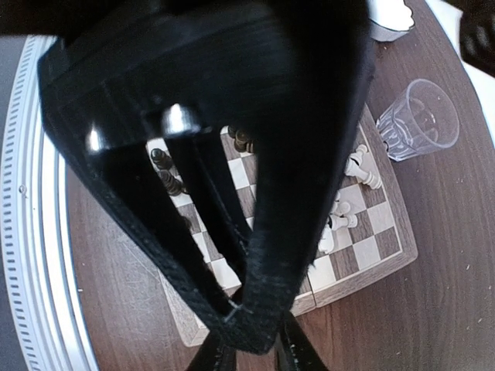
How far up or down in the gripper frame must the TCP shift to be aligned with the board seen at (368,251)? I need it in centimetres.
down by 8.8
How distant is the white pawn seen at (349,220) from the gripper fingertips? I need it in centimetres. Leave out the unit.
19.1
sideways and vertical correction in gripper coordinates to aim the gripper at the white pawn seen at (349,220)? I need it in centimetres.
right by 9.9 and down by 5.0
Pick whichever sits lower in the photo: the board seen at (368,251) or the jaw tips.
the jaw tips
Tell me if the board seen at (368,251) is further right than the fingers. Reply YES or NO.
YES
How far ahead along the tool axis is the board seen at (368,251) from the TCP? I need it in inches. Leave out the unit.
5.9
